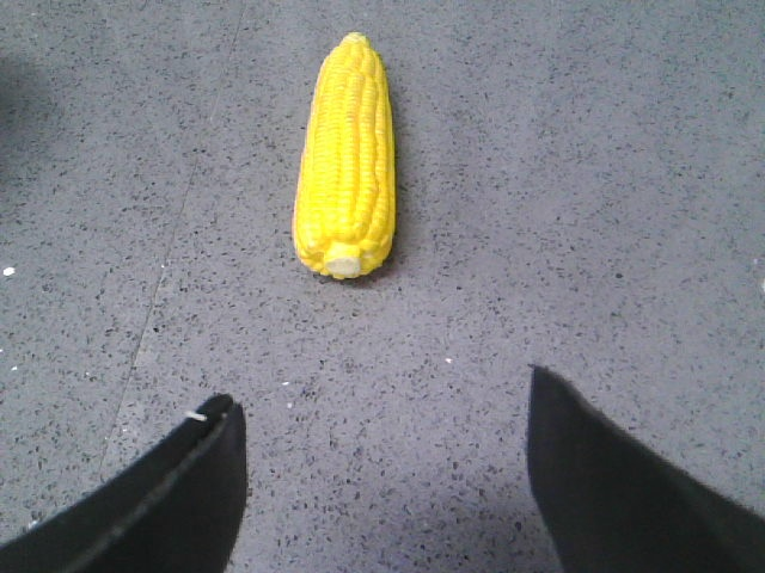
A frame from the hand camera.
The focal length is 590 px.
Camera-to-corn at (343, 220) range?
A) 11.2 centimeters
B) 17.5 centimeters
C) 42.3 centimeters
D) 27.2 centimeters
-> D) 27.2 centimeters
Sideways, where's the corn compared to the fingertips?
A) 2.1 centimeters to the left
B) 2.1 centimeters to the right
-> A) 2.1 centimeters to the left
